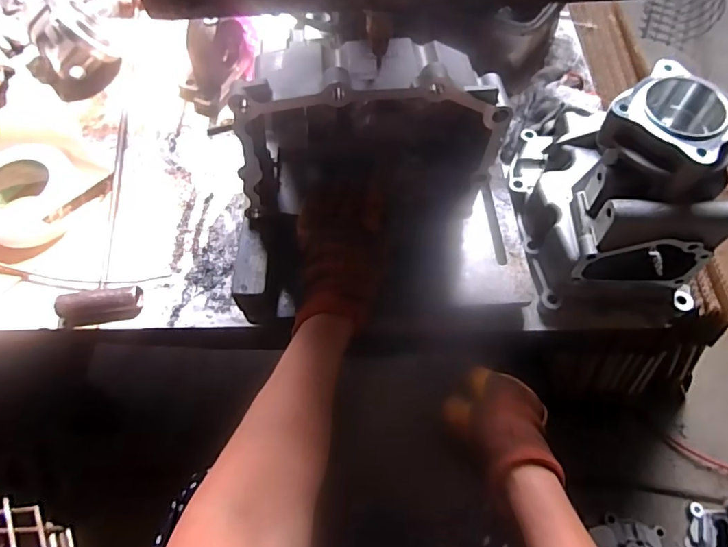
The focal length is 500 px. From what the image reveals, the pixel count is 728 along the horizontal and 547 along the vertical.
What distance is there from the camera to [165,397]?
3.549 ft

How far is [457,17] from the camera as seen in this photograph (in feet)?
1.86

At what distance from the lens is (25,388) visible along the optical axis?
2.615ft

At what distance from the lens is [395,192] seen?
538 millimetres

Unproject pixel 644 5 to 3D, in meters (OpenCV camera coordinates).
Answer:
(0.897, -0.859, 1.574)

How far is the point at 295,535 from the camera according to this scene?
322 mm

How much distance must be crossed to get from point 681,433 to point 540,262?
0.69 meters

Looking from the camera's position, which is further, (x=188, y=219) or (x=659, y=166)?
(x=188, y=219)

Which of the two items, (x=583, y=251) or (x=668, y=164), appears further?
(x=583, y=251)

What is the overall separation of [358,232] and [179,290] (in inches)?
8.82

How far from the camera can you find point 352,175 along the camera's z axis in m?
0.53

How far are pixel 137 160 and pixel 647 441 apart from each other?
0.97m

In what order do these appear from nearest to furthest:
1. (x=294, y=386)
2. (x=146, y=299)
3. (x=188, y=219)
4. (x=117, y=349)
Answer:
(x=294, y=386) → (x=146, y=299) → (x=188, y=219) → (x=117, y=349)

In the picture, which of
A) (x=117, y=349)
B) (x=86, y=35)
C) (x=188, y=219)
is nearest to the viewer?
(x=188, y=219)

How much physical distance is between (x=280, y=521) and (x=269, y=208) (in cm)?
29.2

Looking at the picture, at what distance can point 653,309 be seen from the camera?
0.54m

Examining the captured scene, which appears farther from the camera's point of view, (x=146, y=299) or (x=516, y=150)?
(x=516, y=150)

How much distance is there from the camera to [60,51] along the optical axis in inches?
27.50

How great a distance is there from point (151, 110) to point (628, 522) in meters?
1.02

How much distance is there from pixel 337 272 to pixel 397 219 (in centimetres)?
11.7

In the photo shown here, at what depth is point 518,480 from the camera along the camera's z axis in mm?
447

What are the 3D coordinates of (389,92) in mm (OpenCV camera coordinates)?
(20, -144, 396)

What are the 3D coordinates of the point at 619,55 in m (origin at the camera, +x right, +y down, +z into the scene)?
(0.425, -0.363, 0.820)
